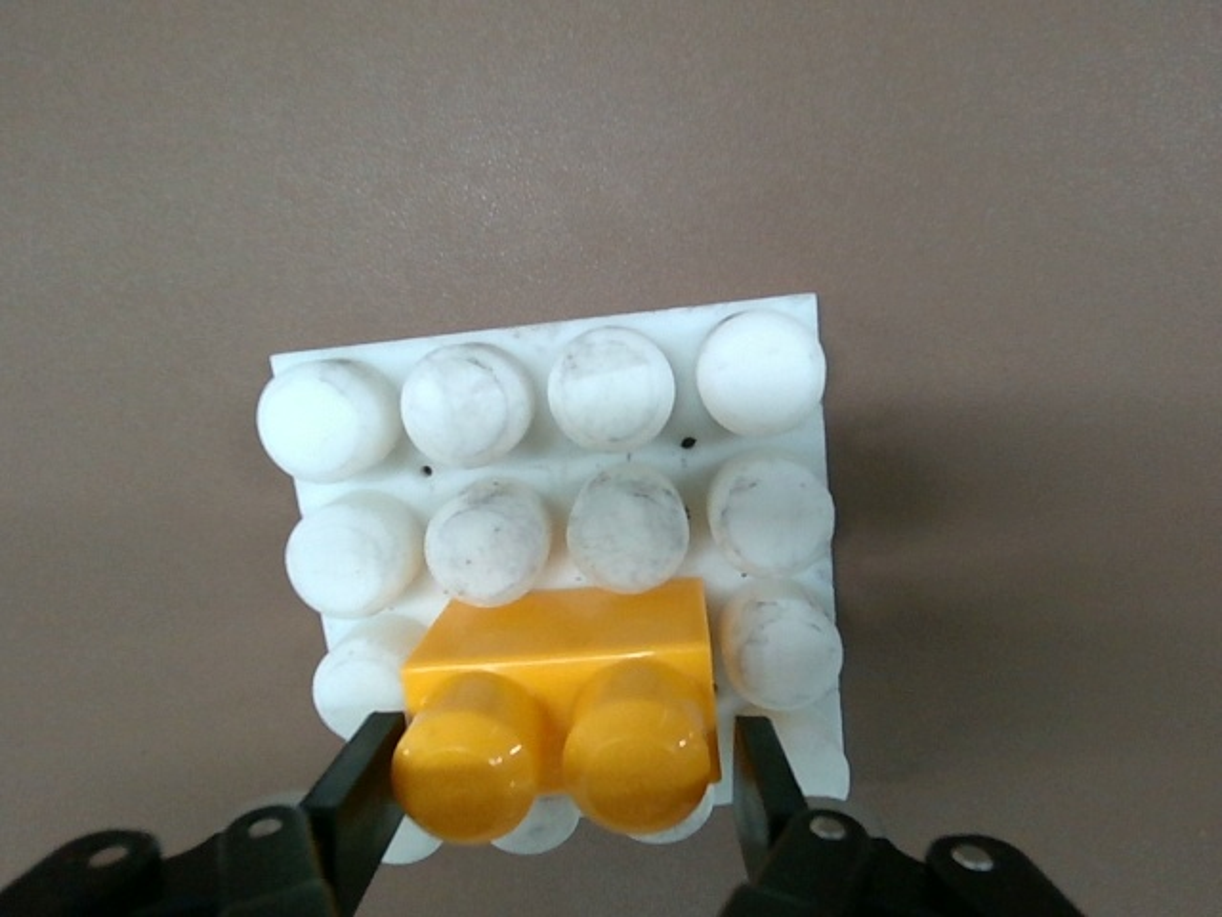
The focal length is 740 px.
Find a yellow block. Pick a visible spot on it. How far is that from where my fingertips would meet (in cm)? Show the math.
Where the fingertips would meet: pixel (570, 746), depth: about 16.4 cm
Yellow block: pixel (575, 692), depth: about 14.5 cm
Forward = object depth - fingertip depth = 14.5 - 16.4 = -1.9 cm
Right of the fingertips: about 0.2 cm
Down from the fingertips: about -1.8 cm
Total distance = sqrt(forward^2 + right^2 + down^2) = sqrt((-1.9)^2 + 0.2^2 + (-1.8)^2) = 2.6 cm
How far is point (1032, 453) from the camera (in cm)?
17.8
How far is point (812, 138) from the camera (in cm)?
16.6
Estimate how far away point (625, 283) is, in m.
0.17
